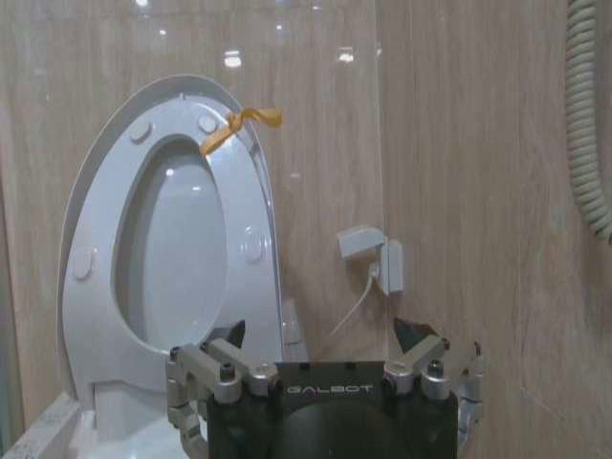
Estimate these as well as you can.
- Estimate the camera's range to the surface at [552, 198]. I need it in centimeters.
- 31.3cm
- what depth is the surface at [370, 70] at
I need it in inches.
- 33.8in
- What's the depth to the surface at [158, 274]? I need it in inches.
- 23.0in
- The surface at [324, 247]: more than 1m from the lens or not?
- no
